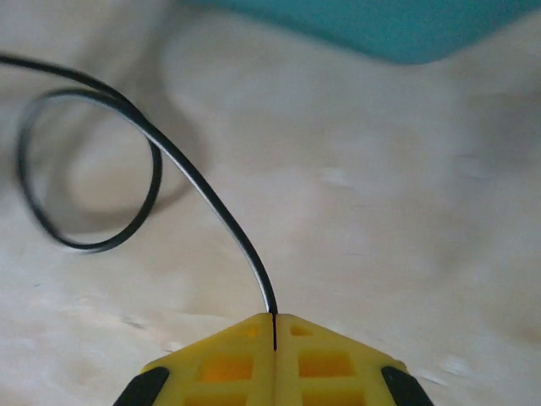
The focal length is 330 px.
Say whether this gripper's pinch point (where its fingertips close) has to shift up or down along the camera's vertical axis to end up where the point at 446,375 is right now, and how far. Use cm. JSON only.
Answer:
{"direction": "down", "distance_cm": 2.7}

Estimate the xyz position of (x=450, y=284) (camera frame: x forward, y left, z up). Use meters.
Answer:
(0.121, -0.066, -0.029)

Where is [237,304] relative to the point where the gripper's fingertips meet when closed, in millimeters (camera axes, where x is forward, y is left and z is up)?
(23, 12, 1)

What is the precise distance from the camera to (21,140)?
0.364 feet

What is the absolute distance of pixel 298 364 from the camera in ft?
0.217

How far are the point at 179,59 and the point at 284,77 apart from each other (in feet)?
0.120

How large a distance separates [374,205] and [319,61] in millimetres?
55

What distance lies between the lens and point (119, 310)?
0.373ft

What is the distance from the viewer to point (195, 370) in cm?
6.4

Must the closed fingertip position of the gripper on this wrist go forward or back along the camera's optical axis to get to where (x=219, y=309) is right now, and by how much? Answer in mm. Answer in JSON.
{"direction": "forward", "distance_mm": 22}

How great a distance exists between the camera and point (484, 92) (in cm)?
12.0

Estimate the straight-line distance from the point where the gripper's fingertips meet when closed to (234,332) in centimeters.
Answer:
1.8

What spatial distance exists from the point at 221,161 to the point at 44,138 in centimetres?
6.0

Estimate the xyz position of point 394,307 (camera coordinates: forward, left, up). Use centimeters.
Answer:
(12.0, -4.5, -3.6)

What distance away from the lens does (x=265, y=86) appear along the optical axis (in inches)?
4.55

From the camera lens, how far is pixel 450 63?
0.119 m

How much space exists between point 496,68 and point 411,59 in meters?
0.032

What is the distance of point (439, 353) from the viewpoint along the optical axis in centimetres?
12.1

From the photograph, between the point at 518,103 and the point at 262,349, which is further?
the point at 518,103

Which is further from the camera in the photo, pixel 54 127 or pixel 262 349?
pixel 54 127

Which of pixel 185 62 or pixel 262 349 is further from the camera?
pixel 185 62

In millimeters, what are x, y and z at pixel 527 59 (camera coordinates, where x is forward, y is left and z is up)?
(121, -95, 54)

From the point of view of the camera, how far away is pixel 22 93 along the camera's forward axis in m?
0.111

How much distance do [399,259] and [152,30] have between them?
0.118 metres

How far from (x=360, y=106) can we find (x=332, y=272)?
60 millimetres
